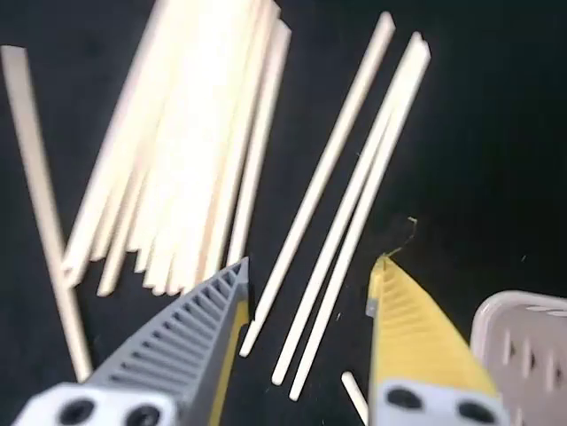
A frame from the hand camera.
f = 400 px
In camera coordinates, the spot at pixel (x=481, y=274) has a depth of 198 millimetres.
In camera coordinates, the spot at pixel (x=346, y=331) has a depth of 201 millimetres.
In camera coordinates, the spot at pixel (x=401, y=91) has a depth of 211 millimetres.
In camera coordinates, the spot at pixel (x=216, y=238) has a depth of 209 millimetres.
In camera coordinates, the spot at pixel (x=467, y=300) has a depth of 197 millimetres.
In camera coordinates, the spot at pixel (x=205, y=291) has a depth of 116 millimetres.
